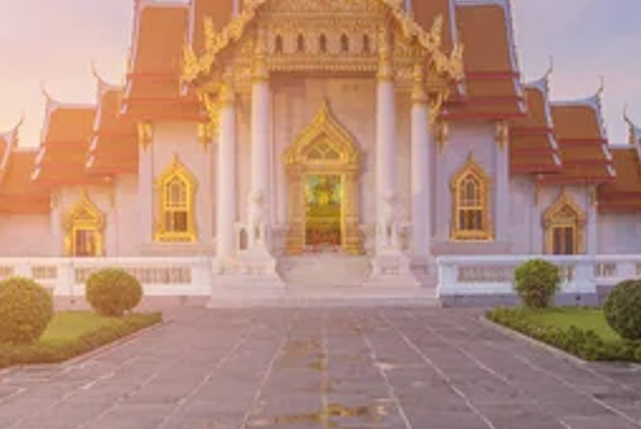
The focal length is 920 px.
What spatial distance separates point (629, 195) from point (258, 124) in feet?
62.5

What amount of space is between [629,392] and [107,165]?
2747 cm

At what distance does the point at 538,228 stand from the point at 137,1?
61.4 ft

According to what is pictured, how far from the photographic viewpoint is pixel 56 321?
21552 mm

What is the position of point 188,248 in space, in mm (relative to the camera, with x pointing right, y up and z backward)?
(-4865, -1264, -33777)

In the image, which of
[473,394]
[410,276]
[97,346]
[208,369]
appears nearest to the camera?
[473,394]

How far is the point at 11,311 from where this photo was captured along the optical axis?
1499cm

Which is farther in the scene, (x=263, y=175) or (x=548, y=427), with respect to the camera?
(x=263, y=175)

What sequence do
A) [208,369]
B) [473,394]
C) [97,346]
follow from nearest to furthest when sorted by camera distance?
[473,394]
[208,369]
[97,346]

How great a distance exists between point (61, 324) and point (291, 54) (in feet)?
45.5

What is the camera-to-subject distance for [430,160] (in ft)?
110

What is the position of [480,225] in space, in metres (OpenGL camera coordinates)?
(6.01, -0.44, -34.48)

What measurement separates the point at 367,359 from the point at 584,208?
26.2m

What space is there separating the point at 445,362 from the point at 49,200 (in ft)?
94.2

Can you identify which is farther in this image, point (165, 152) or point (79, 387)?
point (165, 152)

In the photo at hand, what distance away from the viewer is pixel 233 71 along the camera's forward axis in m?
31.8

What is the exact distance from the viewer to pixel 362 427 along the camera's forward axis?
9005mm

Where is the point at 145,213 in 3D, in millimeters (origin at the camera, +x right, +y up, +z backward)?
(-6536, 33, -34354)

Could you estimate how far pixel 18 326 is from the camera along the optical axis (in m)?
15.0

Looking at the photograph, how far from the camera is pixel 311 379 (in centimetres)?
1233

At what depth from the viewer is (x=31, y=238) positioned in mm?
40133

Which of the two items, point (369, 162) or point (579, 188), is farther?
point (579, 188)

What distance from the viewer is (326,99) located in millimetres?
32993
